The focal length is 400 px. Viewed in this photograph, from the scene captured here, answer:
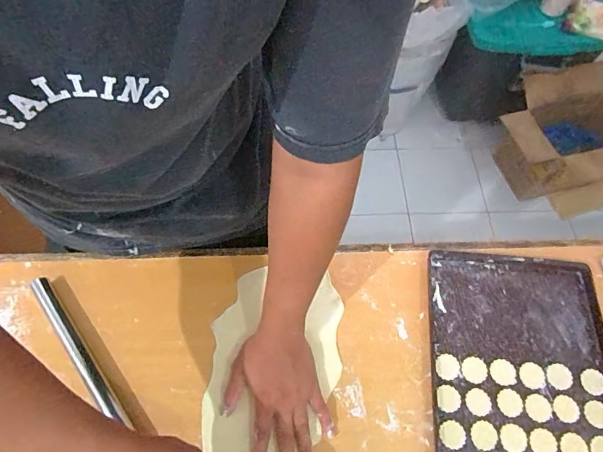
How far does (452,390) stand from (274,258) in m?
0.300

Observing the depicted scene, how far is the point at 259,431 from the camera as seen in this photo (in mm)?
476

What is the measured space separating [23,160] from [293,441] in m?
0.409

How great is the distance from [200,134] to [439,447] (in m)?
0.466

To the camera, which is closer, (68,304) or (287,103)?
(287,103)

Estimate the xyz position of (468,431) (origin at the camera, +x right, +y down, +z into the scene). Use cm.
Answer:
(21.6, 26.7, 50.0)

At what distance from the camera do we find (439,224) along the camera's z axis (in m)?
1.718

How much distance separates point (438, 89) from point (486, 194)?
48.1 cm

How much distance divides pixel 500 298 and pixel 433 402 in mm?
187

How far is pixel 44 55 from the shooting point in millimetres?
209

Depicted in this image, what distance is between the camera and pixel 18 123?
23.6 cm

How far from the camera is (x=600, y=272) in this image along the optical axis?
2.034 ft

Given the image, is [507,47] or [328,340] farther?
[507,47]

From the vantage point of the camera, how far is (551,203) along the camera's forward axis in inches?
57.45

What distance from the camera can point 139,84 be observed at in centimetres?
24.3

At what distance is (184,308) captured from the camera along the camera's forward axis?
0.565 meters

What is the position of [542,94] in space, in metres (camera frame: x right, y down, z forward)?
(0.849, -0.459, 1.452)

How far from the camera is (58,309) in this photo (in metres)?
0.550

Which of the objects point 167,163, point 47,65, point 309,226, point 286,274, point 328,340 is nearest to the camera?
point 47,65

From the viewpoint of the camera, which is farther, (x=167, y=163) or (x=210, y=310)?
(x=210, y=310)

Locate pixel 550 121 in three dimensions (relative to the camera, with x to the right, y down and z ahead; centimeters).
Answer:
(87.1, -36.0, 143.7)

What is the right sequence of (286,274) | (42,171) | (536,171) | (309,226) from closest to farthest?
(42,171) → (309,226) → (286,274) → (536,171)

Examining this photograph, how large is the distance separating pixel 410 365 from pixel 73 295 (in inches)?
19.23
